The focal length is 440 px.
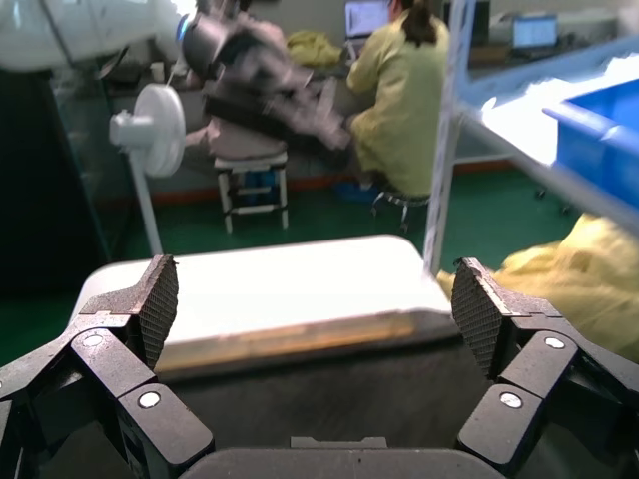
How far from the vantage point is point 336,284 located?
0.734 meters

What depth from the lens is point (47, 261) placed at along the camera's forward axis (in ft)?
5.974

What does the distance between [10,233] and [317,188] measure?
1.786 meters

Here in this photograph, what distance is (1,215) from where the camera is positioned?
1.659 meters

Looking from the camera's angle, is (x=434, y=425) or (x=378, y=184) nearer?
(x=434, y=425)

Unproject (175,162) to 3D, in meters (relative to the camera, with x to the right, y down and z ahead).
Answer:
(-0.546, -0.292, 1.613)

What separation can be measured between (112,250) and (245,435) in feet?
6.101

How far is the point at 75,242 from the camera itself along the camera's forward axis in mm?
1799

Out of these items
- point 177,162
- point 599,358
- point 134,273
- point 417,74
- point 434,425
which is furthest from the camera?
point 417,74

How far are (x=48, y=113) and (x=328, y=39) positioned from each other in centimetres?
184.4

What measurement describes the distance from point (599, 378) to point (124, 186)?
8.655 ft

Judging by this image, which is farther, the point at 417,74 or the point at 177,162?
the point at 417,74

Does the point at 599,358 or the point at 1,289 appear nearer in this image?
the point at 599,358

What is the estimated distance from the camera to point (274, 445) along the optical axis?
45.4 centimetres

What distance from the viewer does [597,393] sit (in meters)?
0.095

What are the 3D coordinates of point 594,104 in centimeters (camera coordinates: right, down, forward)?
(25.6, -12.6, 42.1)

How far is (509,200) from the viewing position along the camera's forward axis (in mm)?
2965

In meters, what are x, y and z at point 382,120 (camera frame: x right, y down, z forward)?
(0.319, -0.609, 2.252)

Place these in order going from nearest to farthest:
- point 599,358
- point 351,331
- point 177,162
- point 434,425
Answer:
point 599,358 < point 434,425 < point 351,331 < point 177,162

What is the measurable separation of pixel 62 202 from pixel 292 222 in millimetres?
1245

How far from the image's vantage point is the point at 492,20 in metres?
3.028

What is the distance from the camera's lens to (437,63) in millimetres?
2109

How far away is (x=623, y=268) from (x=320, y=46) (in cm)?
246.0
